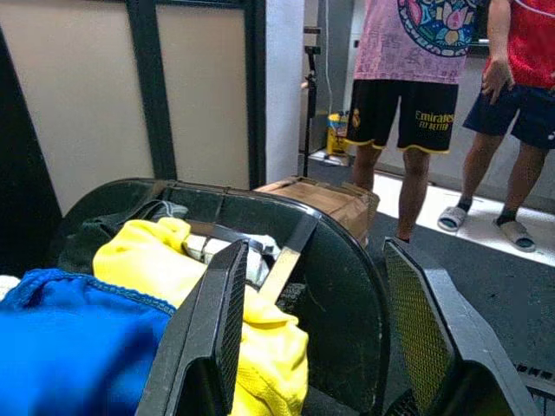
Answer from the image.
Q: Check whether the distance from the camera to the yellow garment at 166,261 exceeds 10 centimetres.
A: Yes
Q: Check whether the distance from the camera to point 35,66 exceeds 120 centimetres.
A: No
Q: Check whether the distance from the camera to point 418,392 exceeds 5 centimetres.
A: Yes
